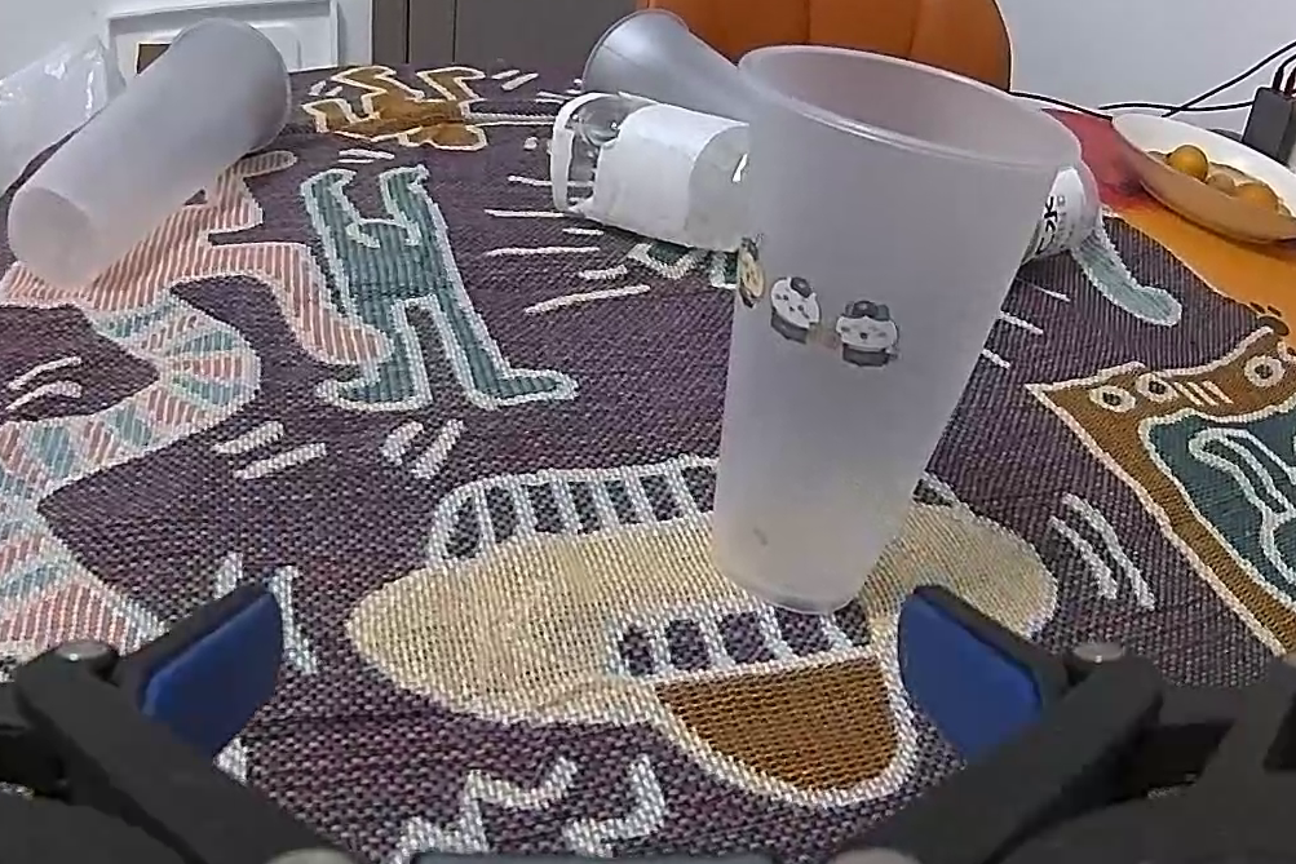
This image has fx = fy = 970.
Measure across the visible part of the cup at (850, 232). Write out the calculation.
Real span: about 14.3 cm
Endpoints: (716, 515), (930, 67)
Span in pixels = sqrt((930 - 716)^2 + (515 - 67)^2) = 496 px
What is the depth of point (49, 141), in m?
1.526
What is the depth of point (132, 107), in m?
0.433
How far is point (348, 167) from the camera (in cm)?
52.8
